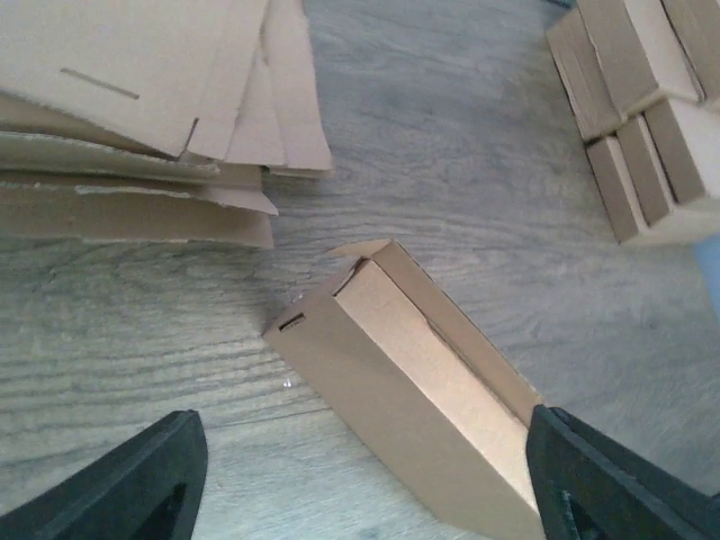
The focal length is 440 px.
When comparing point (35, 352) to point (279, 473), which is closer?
point (35, 352)

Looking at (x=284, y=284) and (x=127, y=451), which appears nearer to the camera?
(x=127, y=451)

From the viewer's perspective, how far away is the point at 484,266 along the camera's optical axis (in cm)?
43.8

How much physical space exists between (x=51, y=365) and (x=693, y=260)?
0.762 meters

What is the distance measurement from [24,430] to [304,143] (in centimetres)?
26.9

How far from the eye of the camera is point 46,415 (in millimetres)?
247

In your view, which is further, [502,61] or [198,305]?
[502,61]

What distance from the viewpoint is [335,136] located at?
15.93 inches

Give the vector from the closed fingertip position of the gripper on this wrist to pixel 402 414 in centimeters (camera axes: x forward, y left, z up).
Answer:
(15.0, -2.0, -4.4)

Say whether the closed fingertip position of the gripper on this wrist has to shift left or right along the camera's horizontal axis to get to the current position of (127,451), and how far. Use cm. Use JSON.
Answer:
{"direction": "left", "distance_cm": 3.9}

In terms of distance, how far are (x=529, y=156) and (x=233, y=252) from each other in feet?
1.242

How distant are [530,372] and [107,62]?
0.440 m

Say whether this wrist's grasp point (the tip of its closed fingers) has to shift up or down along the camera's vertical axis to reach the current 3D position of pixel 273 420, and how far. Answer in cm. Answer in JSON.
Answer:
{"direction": "down", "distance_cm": 6.6}

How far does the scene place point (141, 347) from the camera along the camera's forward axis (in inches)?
11.03

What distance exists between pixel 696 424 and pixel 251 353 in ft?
1.745

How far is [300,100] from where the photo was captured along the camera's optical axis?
1.271 feet

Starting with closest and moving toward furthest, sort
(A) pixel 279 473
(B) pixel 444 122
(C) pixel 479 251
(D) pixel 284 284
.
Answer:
(A) pixel 279 473, (D) pixel 284 284, (C) pixel 479 251, (B) pixel 444 122

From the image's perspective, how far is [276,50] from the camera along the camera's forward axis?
1.289 ft

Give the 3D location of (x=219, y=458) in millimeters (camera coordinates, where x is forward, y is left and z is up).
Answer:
(281, 93, -118)

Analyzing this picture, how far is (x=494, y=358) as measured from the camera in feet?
0.692

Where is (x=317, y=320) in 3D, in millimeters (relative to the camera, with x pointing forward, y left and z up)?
(233, 25, -24)

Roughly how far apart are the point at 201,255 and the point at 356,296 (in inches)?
6.17

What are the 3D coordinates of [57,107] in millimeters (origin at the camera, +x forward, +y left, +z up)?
(290, 204, 111)

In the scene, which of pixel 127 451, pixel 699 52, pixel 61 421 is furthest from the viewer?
pixel 699 52

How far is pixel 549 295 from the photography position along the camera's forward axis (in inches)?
18.48

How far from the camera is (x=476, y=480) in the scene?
0.792ft

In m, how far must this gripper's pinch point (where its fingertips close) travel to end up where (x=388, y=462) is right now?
0.250
